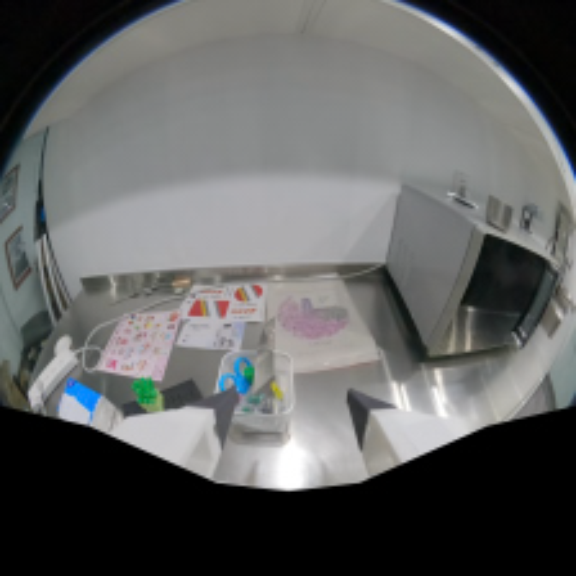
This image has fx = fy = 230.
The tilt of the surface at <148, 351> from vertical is 90 deg.
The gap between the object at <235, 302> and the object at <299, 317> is 0.033 m.
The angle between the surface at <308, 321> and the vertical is 89 deg.
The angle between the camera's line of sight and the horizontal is 35 deg.
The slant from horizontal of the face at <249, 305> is 1 deg.
